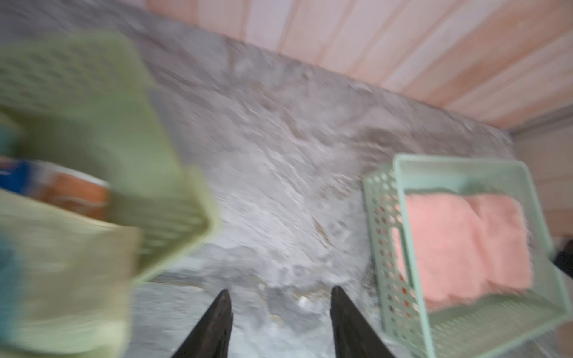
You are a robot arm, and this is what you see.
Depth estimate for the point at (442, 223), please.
The camera is 372 mm from the point at (442, 223).
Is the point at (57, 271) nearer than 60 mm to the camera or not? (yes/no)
No.
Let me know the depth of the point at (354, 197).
342 mm, roughly.
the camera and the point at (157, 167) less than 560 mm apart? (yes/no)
Yes.
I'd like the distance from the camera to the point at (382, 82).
It's about 416 mm away.
